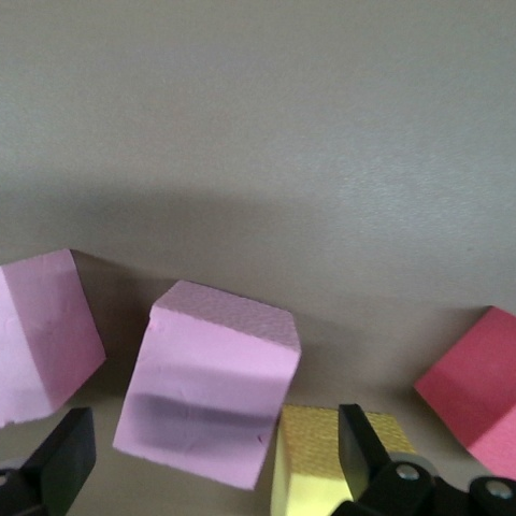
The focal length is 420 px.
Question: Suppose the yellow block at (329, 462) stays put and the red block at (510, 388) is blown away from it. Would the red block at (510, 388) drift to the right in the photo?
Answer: Yes

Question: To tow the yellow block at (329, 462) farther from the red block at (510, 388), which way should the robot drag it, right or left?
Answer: Left

